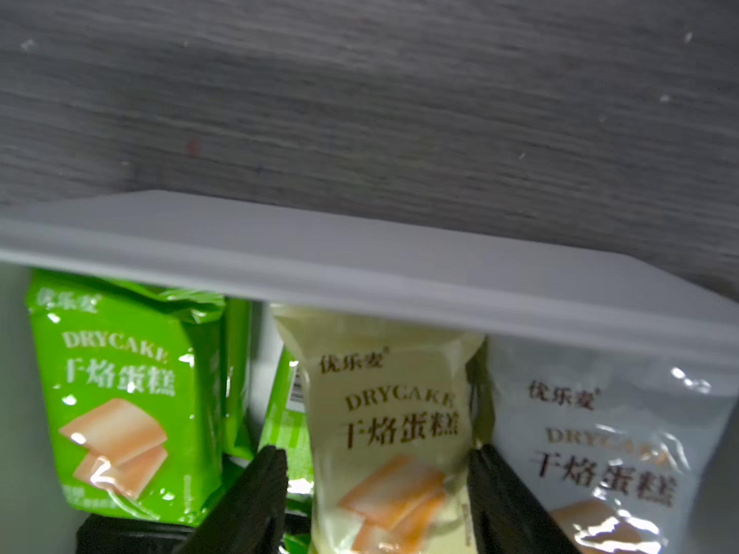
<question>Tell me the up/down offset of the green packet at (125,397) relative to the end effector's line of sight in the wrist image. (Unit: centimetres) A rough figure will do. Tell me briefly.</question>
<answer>2 centimetres up relative to the gripper axis.</answer>
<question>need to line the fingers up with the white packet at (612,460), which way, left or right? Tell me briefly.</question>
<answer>Right, no doubt.</answer>
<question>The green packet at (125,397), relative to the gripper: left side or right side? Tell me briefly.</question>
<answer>Should be left.</answer>
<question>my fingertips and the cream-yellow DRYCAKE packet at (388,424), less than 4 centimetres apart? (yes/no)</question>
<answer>yes</answer>
